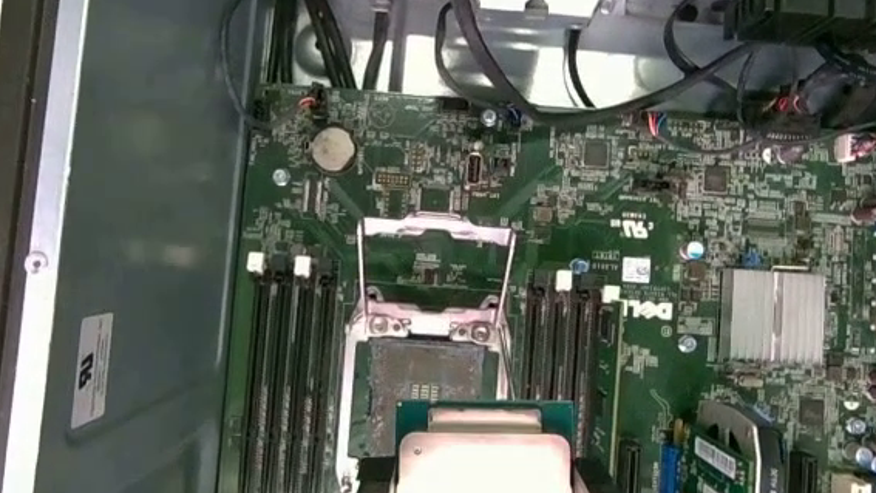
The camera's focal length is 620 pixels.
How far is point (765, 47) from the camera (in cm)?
27.8
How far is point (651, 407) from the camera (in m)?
0.28
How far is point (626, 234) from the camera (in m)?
0.29
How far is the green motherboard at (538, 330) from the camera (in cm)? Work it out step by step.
Physical size ≈ 30.0 cm
Edges: (233, 310), (873, 353)
Size in pixels = √((873 − 233)² + (353 − 310)²) = 641 px
Depth = focal length × physical size / size in pixels = 620 × 30.0 / 641 = 29.0 cm
